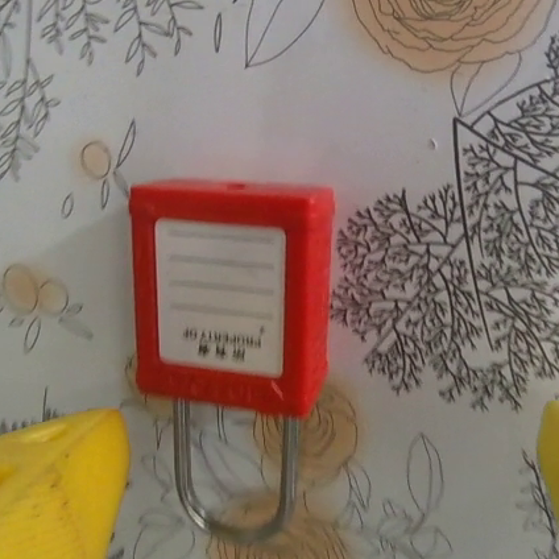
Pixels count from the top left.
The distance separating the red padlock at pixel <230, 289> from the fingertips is 3.3 cm.
